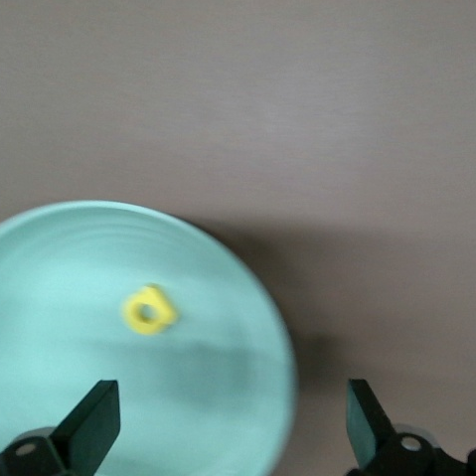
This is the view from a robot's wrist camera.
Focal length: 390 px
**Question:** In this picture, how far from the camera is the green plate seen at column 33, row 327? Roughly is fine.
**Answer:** 22 cm

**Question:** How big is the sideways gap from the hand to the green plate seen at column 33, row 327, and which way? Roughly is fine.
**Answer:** left: 12 cm

